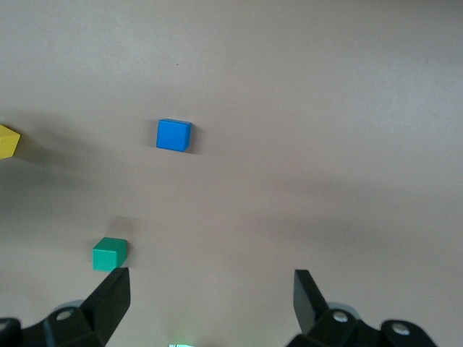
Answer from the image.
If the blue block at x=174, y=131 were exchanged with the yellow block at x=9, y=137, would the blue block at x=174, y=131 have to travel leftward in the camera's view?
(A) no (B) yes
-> (B) yes
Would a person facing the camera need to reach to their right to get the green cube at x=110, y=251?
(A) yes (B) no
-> (A) yes
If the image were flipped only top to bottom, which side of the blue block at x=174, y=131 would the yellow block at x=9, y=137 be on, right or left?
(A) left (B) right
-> (A) left
